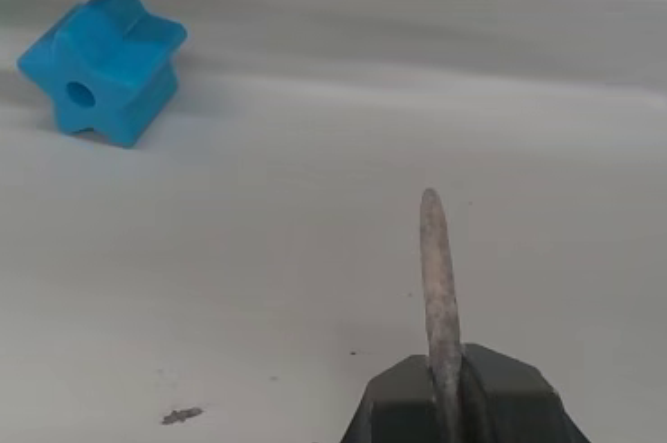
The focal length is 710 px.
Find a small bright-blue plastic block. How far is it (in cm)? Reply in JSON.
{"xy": [103, 67], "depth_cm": 16.8}
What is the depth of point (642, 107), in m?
0.207
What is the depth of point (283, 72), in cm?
20.6
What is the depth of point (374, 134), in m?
0.190
